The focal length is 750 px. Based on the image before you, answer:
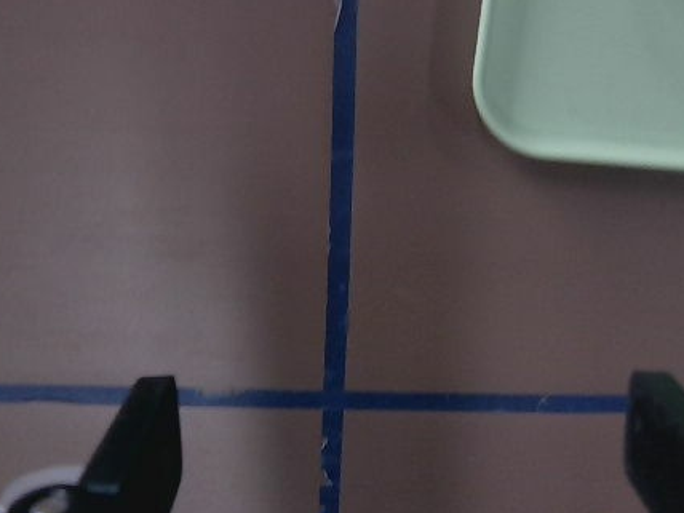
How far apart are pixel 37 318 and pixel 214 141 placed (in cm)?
11.4

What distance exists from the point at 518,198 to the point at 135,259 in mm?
172

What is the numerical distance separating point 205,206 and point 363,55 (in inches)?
3.71

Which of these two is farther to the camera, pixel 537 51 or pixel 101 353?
pixel 101 353

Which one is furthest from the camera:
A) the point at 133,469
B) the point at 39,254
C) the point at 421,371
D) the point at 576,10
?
the point at 421,371

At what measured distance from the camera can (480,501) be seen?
1.221ft

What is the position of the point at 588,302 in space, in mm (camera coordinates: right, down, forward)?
(114, 21, 345)

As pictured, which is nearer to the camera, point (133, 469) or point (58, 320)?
point (133, 469)

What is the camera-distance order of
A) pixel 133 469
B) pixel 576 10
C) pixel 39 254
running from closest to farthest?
pixel 133 469
pixel 576 10
pixel 39 254

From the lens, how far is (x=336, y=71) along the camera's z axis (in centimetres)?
31.2

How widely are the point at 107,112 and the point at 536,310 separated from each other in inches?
8.22

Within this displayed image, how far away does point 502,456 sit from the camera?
365 millimetres

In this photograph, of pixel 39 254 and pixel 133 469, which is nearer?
pixel 133 469

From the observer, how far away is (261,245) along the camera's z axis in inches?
13.05

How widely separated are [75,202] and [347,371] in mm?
143

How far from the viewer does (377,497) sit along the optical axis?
0.370 meters

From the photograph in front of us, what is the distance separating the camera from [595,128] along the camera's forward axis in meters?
0.320

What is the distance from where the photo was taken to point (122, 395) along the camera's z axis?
349 millimetres

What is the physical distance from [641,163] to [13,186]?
0.886 feet

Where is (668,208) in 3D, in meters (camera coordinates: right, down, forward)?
(0.146, -0.022, 0.333)

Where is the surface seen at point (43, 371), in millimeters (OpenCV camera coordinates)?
(-136, 52, 344)

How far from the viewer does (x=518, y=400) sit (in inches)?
14.07

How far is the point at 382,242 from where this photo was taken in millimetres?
333
